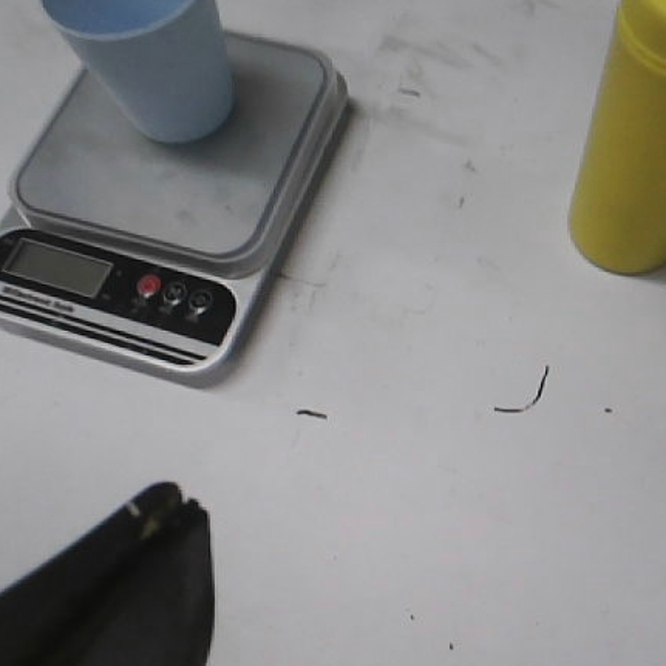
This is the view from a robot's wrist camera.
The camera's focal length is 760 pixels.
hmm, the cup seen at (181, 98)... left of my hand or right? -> left
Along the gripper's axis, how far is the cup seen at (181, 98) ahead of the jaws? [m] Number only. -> 0.290
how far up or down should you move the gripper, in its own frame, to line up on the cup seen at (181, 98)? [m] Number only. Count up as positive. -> 0.043
